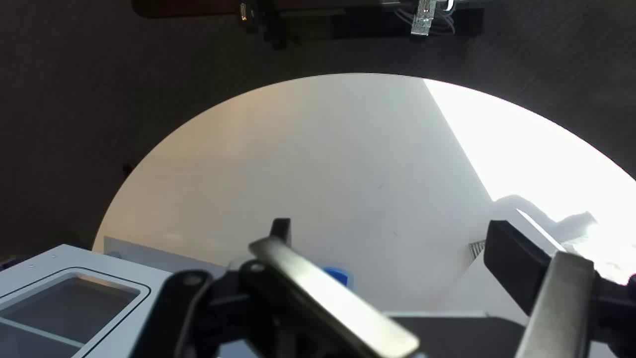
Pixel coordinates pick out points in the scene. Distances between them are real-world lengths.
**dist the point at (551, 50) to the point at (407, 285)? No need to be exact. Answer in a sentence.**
Measured in 3D, the distance from the point at (551, 50) to the point at (407, 285) is 0.86 meters.

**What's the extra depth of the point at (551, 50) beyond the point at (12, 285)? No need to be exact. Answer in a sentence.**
The point at (551, 50) is farther from the camera than the point at (12, 285) by 0.55 meters.

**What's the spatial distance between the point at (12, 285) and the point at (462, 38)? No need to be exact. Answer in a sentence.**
Between the point at (12, 285) and the point at (462, 38), the distance is 1.13 meters.

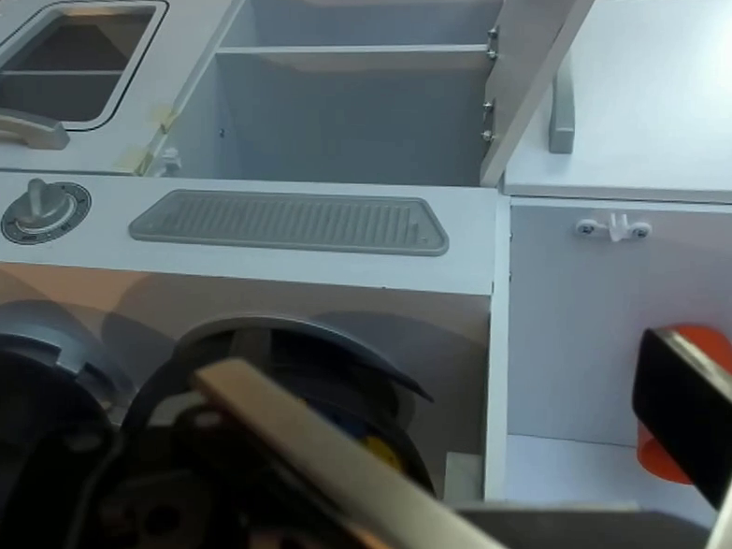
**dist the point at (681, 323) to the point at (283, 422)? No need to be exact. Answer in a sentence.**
Measured in 3D, the distance from the point at (681, 323) to the point at (283, 422) is 0.43 meters.

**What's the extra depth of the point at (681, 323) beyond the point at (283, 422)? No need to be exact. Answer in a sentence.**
The point at (681, 323) is farther from the camera than the point at (283, 422) by 0.37 meters.

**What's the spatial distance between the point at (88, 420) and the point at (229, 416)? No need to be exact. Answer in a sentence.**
Between the point at (88, 420) and the point at (229, 416), the distance is 0.34 meters.

